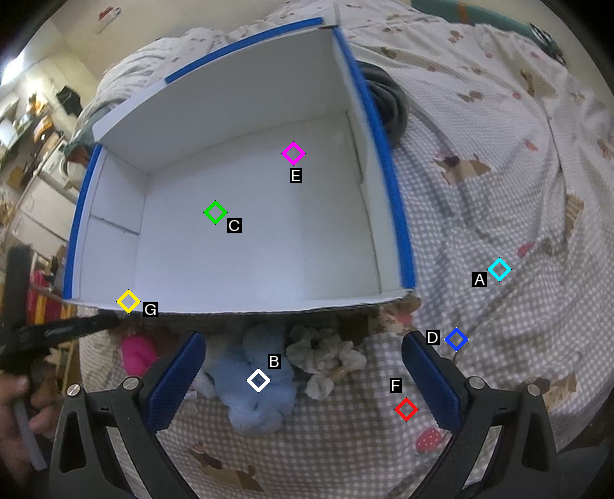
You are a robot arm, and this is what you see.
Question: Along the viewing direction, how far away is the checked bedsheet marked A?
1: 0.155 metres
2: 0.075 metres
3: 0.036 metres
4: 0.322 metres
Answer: 1

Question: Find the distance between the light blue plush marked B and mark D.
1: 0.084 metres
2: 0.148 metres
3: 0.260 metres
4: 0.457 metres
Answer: 2

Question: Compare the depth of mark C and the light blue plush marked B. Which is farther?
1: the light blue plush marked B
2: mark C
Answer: 2

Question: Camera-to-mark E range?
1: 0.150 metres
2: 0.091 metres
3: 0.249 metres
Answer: 3

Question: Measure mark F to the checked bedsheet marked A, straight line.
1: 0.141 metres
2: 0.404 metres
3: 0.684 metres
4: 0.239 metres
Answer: 1

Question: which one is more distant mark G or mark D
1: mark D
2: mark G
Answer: 2

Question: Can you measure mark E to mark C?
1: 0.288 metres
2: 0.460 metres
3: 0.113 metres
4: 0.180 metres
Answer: 3

